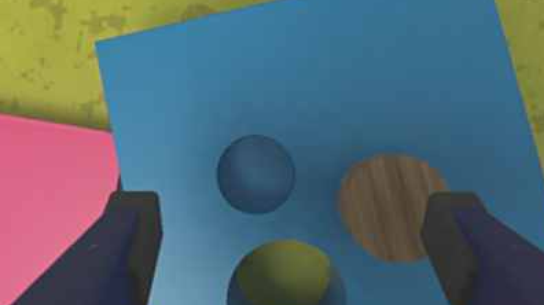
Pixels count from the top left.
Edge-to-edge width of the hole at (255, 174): 0.025m
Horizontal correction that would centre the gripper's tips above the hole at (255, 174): 0.012m
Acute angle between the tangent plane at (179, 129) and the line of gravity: 90 degrees
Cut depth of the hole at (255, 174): 0.011m
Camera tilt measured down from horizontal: 90 degrees
